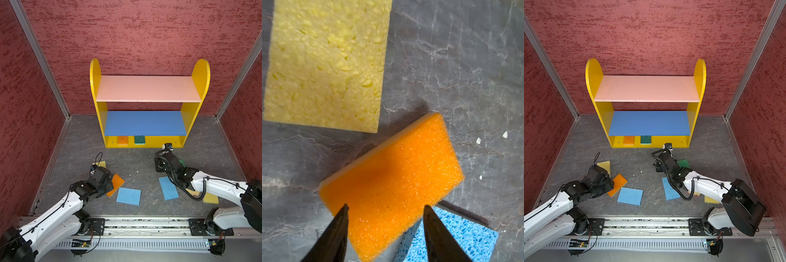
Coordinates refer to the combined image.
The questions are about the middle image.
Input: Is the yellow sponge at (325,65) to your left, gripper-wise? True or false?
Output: true
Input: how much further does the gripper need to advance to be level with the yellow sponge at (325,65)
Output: 4.9 centimeters
